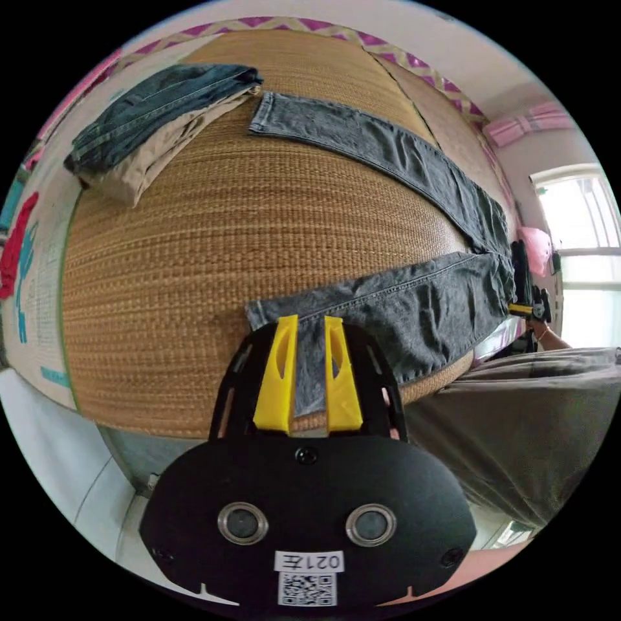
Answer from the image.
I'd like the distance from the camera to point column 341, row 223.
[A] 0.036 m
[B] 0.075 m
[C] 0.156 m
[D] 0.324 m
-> [D]
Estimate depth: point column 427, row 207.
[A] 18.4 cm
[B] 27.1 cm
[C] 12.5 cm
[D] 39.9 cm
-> [D]
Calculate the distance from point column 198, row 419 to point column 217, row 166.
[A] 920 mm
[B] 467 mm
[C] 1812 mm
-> [B]
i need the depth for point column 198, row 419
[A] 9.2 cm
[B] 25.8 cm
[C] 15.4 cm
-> [B]
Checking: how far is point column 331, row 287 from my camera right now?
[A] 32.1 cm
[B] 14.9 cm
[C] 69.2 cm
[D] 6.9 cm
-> [A]
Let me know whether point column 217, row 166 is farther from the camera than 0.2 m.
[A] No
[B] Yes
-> [B]
